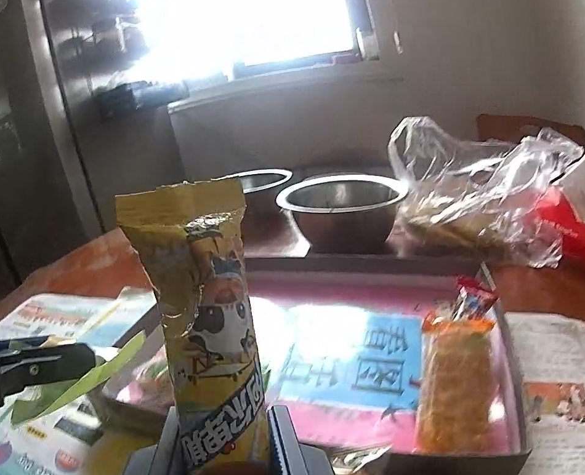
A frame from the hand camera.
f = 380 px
1. Next, the distance between the point @ (457, 382) and the tall yellow snack packet @ (210, 320). Answer in cm. Round it. Format: JSON
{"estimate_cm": 16}
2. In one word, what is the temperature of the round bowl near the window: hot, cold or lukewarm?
Indeterminable
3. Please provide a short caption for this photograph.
Snacks and metal bowls on a table
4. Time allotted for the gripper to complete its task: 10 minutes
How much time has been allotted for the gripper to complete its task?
10 minutes
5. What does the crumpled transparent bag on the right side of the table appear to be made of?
It appears to be made of thin, clear plastic.
